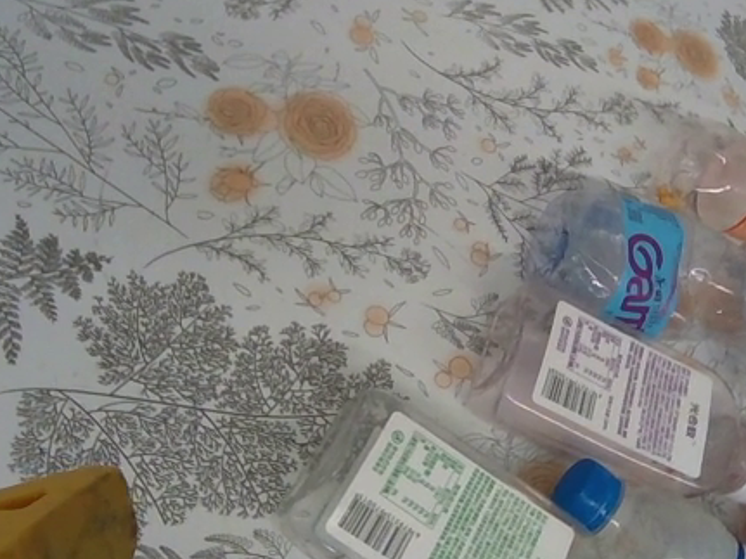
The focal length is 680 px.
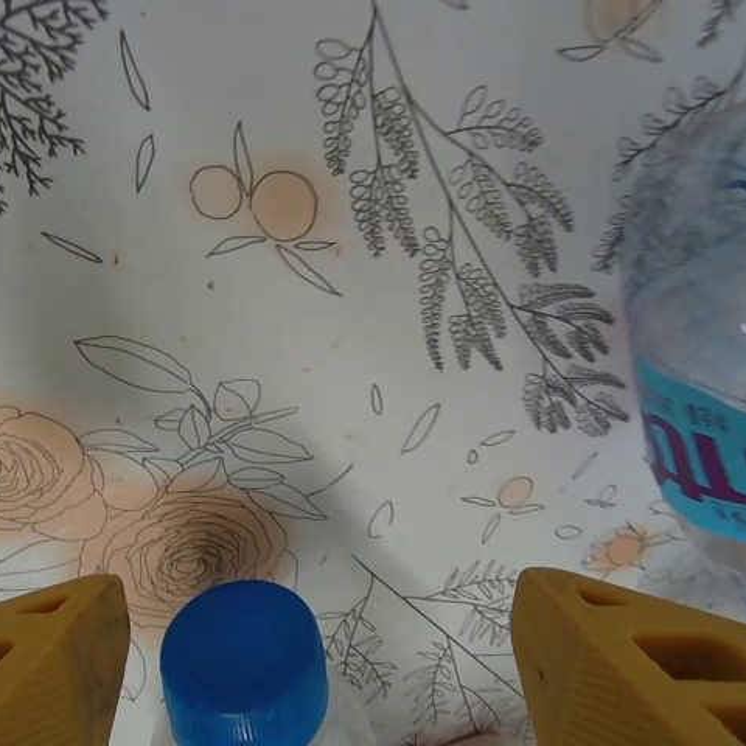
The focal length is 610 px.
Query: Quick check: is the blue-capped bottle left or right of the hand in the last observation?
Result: left
